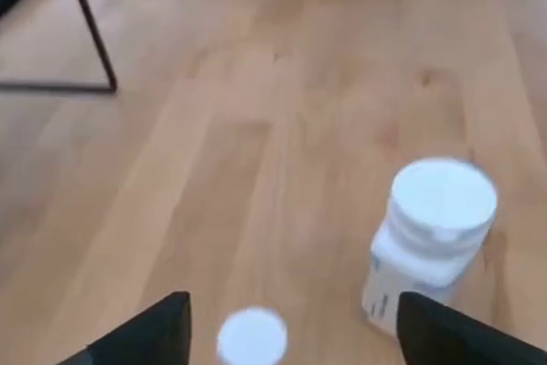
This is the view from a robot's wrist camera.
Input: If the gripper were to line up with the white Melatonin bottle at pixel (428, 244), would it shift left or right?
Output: right
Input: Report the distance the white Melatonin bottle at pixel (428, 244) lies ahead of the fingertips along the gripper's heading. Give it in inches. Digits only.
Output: 2.5
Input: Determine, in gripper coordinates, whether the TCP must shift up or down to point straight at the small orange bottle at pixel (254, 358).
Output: down
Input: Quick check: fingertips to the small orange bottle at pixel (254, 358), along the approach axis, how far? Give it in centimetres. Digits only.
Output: 4.4
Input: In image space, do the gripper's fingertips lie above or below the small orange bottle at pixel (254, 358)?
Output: above
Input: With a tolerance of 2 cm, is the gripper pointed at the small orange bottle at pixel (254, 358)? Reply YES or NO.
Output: NO
